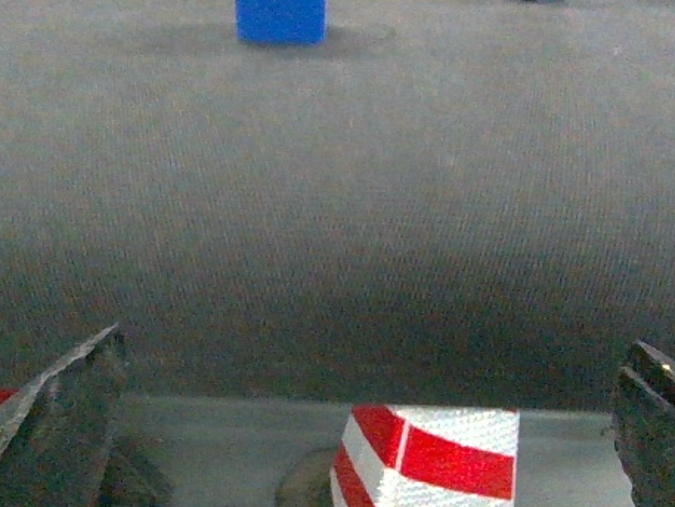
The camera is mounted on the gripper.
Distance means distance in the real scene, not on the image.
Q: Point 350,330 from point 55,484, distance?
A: 4.2 inches
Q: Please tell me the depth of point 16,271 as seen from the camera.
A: 7.0 inches
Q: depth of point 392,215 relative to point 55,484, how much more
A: 3.8 inches
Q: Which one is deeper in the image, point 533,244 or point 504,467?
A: point 504,467
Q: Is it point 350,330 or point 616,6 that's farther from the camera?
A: point 616,6
